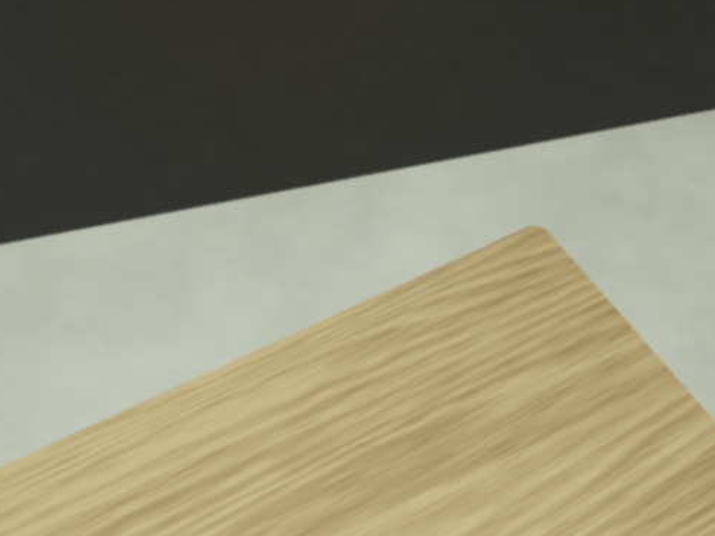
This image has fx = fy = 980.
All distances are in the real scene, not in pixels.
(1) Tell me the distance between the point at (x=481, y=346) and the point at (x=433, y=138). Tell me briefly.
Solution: Around 114.5 cm, point to point.
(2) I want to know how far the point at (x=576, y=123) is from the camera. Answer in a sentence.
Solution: I'd say 166.0 cm.
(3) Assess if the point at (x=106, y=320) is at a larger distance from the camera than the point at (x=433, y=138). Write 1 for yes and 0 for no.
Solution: 0
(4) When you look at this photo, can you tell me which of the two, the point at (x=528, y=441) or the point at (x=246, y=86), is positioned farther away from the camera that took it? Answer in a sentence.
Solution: The point at (x=246, y=86) is farther.
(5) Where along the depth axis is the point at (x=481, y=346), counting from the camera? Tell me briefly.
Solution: Looks like 53.0 cm.
